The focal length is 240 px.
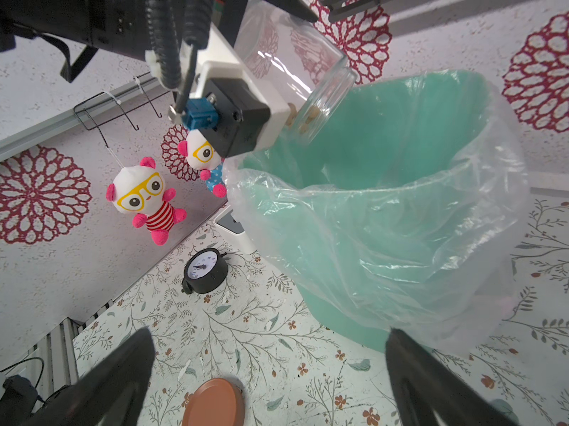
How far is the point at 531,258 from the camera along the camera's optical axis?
35.6 cm

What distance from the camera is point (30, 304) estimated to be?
52.5 centimetres

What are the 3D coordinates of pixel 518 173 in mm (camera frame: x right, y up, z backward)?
(129, 21, -140)

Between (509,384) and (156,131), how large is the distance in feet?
2.632

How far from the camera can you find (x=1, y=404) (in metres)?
0.285

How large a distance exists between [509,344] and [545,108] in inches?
14.03

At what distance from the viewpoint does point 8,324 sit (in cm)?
50.7

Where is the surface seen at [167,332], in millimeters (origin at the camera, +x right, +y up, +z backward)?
(-228, -217, -454)

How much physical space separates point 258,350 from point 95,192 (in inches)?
21.32

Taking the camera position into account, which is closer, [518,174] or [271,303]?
[518,174]

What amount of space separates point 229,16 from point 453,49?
0.461 m

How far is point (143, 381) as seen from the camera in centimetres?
8.7

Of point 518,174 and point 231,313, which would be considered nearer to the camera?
point 518,174

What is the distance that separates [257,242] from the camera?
0.738 ft

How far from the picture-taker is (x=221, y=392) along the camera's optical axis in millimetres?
329

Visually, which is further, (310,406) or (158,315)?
(158,315)

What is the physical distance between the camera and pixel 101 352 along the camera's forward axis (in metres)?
0.468

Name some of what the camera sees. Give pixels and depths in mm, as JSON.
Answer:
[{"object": "tilted jar", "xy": [296, 63], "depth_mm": 186}]
